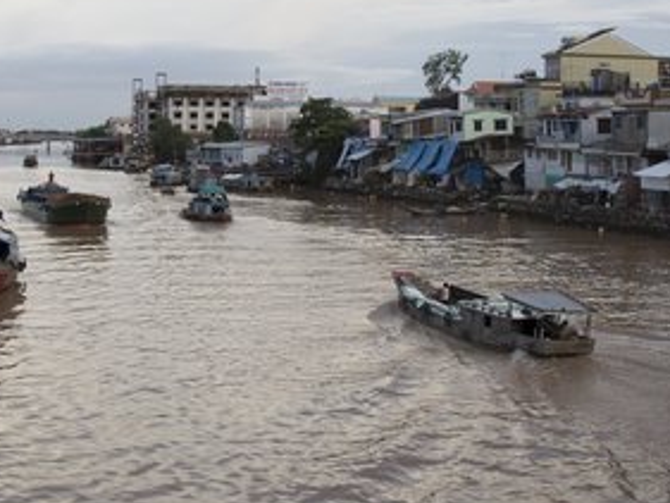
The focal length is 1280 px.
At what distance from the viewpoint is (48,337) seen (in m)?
25.5

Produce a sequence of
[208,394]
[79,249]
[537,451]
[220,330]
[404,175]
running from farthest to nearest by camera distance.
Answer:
[404,175]
[79,249]
[220,330]
[208,394]
[537,451]

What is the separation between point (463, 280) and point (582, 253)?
8.16 m

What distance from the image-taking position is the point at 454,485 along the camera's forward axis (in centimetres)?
1526

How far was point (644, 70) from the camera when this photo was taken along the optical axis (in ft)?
232

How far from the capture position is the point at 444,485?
15.3 m

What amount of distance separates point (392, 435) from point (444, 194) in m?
48.0

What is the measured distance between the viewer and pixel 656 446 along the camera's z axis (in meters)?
16.9

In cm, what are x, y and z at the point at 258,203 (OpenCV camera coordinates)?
(-421, -262, 7047)

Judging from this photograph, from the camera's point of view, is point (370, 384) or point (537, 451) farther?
point (370, 384)

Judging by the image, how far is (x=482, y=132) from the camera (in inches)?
2581

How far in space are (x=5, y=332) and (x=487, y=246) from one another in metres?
21.8

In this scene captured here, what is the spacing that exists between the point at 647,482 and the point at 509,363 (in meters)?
7.14

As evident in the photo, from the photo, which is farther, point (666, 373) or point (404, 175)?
point (404, 175)

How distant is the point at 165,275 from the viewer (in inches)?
1428

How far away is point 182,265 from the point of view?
38.8 metres

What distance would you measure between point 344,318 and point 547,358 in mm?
6648

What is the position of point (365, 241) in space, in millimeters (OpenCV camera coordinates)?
(1124, -343, 46753)

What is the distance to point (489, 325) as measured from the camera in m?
23.6

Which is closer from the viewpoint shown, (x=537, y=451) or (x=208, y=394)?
(x=537, y=451)

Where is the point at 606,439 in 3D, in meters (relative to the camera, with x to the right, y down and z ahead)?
(3.66, 2.54, 17.35)

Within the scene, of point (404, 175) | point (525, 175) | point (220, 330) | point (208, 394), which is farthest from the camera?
point (404, 175)

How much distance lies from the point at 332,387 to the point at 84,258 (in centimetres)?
2166
